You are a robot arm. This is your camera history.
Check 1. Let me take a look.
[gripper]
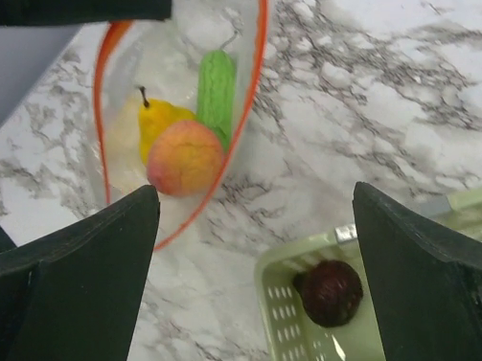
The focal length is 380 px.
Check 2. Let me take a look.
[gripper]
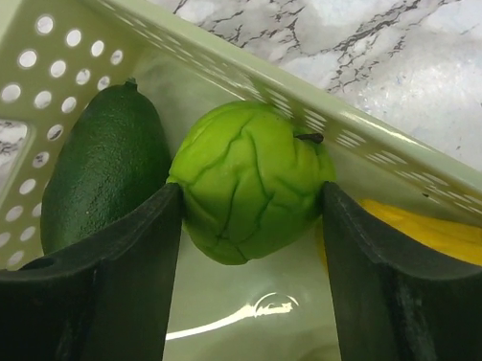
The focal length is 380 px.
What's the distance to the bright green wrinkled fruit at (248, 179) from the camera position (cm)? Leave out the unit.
12.7
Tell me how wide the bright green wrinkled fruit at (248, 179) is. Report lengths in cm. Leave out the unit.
5.7
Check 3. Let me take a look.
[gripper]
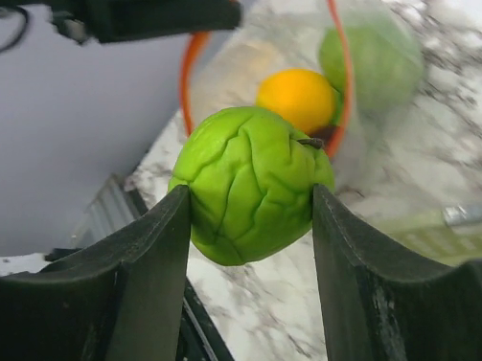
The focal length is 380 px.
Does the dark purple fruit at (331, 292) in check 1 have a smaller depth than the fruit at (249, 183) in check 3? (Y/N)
N.
